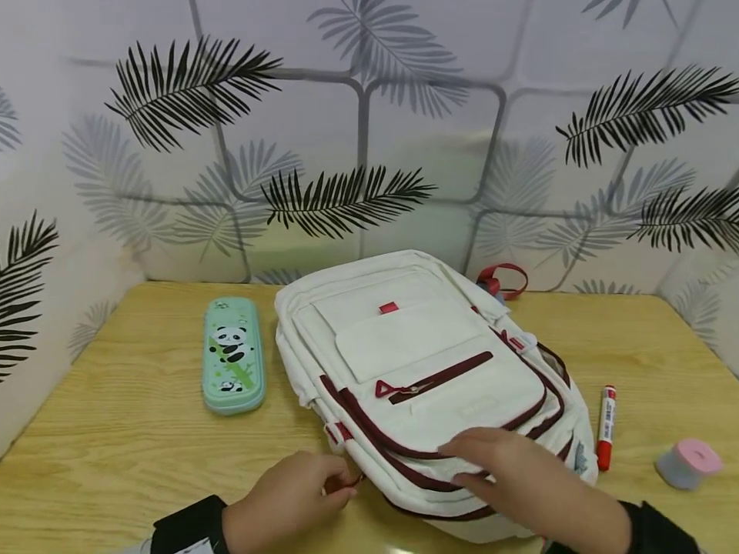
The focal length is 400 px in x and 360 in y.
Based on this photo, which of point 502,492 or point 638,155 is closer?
point 502,492

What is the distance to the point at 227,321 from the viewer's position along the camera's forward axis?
24.09 inches

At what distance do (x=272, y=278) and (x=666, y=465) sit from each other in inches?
26.16

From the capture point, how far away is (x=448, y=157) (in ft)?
1.95

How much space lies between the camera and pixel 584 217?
62.8cm

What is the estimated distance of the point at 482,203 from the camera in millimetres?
641

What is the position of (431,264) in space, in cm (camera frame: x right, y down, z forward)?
(10.8, -2.5, 68.6)

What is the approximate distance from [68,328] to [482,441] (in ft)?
1.83

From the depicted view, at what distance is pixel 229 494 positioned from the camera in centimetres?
44.6

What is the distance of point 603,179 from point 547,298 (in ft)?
0.89

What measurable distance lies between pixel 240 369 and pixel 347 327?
153mm

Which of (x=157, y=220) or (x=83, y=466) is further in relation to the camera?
(x=157, y=220)

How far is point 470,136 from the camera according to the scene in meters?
0.57

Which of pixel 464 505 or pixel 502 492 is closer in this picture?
pixel 502 492

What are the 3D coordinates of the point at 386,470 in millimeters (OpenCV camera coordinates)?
(17, 219, 405)

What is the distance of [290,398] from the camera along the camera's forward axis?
548mm

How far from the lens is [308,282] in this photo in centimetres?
63.0

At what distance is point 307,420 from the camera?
51.8 centimetres

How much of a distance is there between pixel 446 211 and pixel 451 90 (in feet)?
0.68

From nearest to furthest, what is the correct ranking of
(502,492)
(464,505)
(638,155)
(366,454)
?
1. (502,492)
2. (464,505)
3. (366,454)
4. (638,155)

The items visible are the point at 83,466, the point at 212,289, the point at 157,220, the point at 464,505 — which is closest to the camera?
the point at 464,505

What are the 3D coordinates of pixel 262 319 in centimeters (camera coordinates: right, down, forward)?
(-17.6, 7.7, 66.9)

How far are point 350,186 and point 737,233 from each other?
626 mm
